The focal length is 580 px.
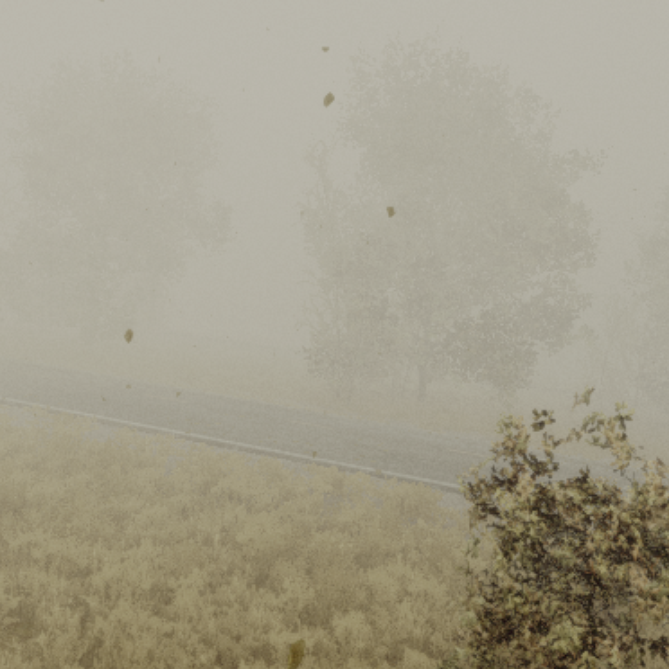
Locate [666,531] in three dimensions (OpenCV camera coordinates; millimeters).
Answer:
(2427, 1428, 4267)

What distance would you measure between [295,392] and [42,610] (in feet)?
67.4

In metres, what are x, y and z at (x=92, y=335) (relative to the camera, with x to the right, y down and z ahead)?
(-12.80, -0.02, 30.74)

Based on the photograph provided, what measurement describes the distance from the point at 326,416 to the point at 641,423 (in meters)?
20.4

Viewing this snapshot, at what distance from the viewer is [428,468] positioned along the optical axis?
1473 centimetres

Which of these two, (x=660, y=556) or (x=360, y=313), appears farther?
(x=360, y=313)

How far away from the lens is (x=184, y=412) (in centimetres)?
1736

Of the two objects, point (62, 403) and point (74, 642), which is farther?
point (62, 403)

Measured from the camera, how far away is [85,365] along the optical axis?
2630cm

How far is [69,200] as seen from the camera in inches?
1132

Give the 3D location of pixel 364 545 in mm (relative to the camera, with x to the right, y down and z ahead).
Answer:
(468, 3250, 9125)

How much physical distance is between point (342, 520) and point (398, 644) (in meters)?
3.37

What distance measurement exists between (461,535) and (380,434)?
8002 millimetres

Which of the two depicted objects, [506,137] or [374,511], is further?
[506,137]

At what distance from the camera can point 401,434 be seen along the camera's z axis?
18812mm

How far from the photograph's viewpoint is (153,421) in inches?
625

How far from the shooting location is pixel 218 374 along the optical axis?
2656cm

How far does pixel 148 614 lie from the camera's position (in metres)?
6.52

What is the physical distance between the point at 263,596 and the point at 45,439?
8.00 metres

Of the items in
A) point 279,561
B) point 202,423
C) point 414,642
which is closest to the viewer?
point 414,642

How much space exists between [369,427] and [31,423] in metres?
9.99

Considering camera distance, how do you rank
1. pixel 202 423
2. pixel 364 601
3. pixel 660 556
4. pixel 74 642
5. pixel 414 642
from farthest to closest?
pixel 202 423 → pixel 364 601 → pixel 414 642 → pixel 74 642 → pixel 660 556
